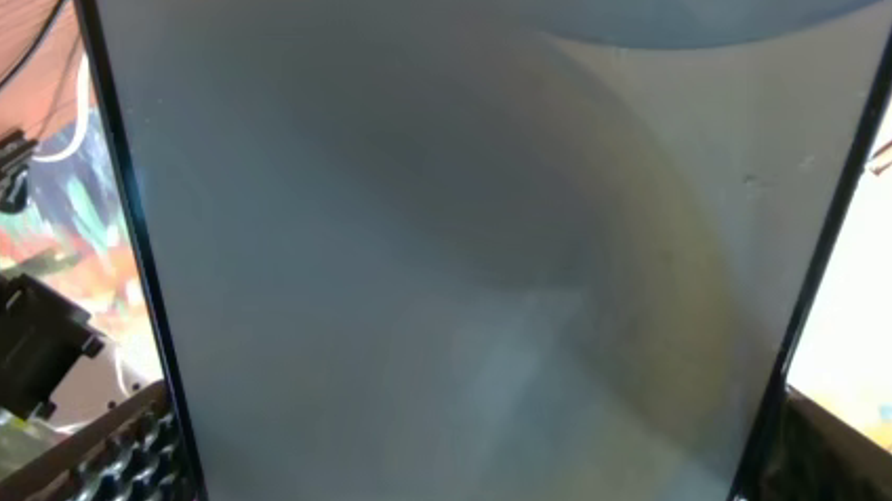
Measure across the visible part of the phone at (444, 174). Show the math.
Physical size ≈ 7.7 cm
Edge pixels: (116, 174), (857, 174)
Size in the image = 857 - 116 = 741 px
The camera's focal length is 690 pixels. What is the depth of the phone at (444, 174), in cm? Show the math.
Distance from the camera = focal length · physical size / size in the image = 690 · 7.7 / 741 = 7.2 cm
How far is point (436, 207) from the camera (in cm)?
7.3
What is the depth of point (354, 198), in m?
0.073
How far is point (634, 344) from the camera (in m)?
0.080
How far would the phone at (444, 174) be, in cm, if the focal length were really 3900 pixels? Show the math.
Distance from the camera = focal length · physical size / size in the image = 3900 · 7.7 / 741 = 40.5 cm
